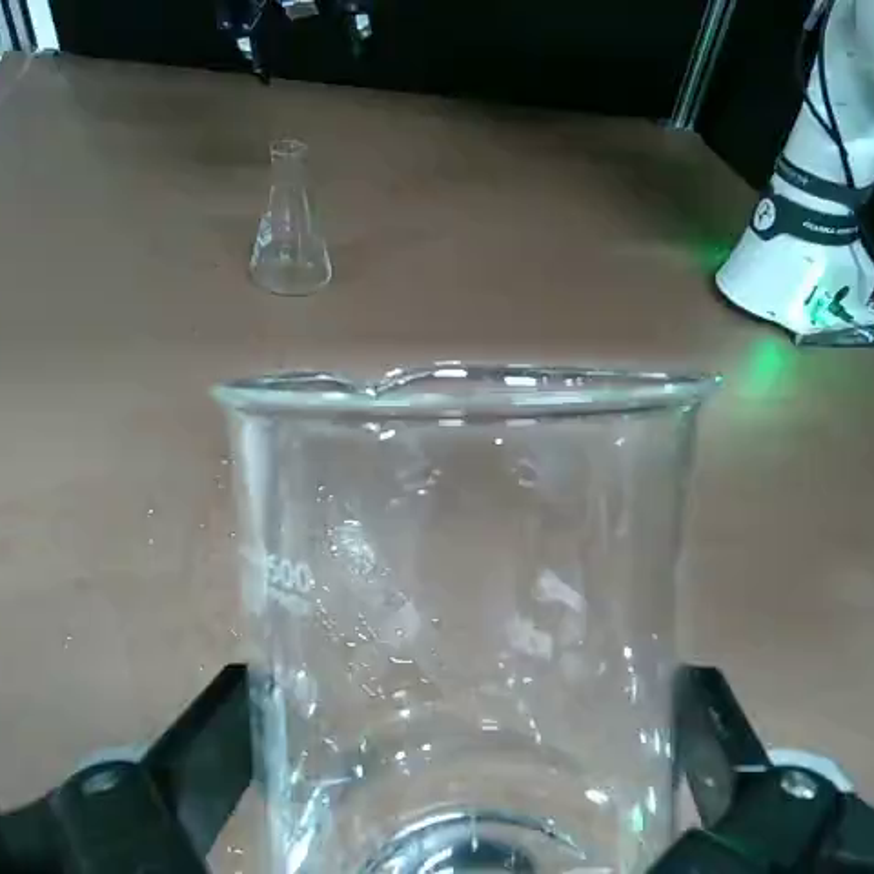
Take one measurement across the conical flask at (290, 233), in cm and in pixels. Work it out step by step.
Physical size ≈ 15.5 cm
Opposite edges: (290, 139), (290, 294)
Apparent size = 294 - 139 = 155 px
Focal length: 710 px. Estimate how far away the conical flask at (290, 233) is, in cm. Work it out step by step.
Depth = focal length · physical size / apparent size = 710 · 15.5 / 155 = 71.0 cm
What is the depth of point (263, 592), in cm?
15.9
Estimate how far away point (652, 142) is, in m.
1.329
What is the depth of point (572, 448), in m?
0.185
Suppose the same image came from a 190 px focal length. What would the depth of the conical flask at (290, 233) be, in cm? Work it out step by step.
Depth = focal length · physical size / apparent size = 190 · 15.5 / 155 = 19.0 cm
